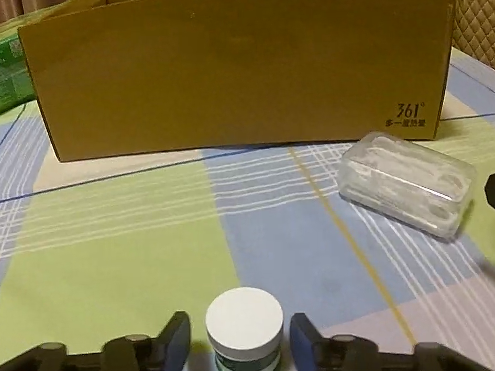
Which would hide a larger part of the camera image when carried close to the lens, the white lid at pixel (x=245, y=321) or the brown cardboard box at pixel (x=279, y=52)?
the brown cardboard box

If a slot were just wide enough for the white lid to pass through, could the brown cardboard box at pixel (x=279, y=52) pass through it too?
no

